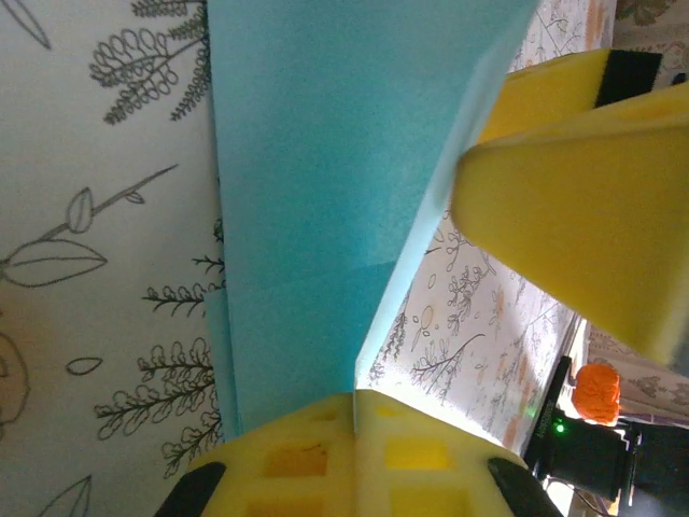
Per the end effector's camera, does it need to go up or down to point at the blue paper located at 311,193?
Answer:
up
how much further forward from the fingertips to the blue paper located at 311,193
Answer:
0.9 cm
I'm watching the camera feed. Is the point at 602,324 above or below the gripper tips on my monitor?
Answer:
above
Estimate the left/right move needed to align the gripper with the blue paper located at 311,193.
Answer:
0.9 cm to the left
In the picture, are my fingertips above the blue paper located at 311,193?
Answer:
no
